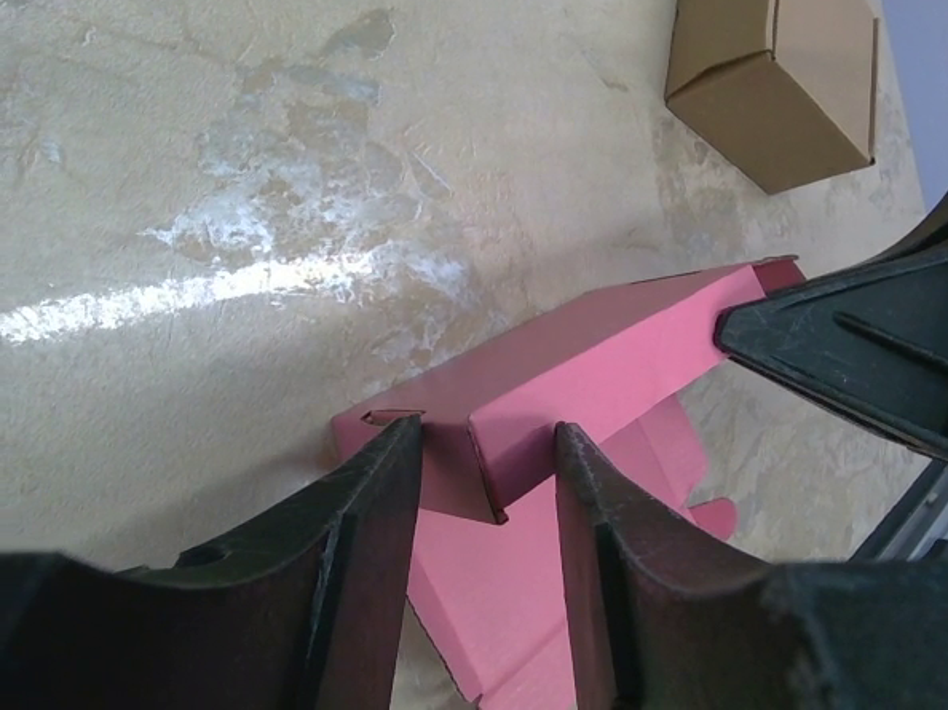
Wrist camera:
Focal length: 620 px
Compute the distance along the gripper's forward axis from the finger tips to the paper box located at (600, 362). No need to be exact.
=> 0.02 m
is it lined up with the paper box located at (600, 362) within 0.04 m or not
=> Yes
